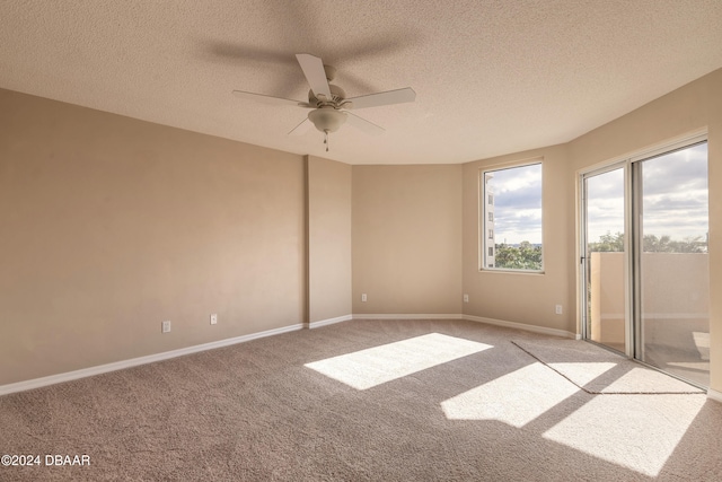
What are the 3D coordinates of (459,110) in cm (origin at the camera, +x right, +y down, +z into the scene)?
(97, -129, 325)

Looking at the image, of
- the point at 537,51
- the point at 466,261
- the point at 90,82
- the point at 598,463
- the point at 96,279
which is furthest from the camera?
the point at 466,261

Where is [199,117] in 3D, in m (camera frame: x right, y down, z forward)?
(-1.69, -1.28, 3.44)

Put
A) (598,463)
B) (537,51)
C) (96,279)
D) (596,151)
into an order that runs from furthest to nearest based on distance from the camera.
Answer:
(596,151) > (96,279) > (537,51) > (598,463)

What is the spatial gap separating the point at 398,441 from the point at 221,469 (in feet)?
3.36

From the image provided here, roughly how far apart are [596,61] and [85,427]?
4.39 meters

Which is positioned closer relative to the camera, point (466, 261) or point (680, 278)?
point (680, 278)

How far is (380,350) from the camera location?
3.84m

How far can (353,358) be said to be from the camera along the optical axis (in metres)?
3.57

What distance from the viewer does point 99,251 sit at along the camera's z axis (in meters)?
3.20

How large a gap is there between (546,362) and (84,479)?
3761mm

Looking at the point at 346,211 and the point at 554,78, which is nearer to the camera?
the point at 554,78

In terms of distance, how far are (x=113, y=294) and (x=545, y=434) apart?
3.89 metres

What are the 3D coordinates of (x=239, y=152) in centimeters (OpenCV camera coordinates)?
(-157, -114, 425)

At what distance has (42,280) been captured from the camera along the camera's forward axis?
9.51 feet

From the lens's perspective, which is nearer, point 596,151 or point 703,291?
point 703,291

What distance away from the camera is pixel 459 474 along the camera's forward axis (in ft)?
5.73

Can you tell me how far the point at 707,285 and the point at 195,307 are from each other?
4.94 metres

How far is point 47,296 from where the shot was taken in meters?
2.92

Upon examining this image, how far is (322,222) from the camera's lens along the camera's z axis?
5.06m

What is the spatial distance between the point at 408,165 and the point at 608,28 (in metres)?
3.51

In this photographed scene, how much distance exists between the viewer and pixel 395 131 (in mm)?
3875

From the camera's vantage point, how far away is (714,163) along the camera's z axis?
256cm
